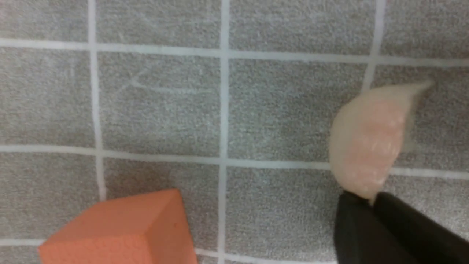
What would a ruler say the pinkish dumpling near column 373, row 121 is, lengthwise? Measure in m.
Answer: 0.038 m
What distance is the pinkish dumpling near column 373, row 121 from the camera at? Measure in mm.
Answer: 107 mm
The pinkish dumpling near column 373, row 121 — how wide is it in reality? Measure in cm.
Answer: 2.2 cm
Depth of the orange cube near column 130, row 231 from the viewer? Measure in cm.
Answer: 9.7 cm
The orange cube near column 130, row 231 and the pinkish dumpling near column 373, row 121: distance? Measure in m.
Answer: 0.082 m
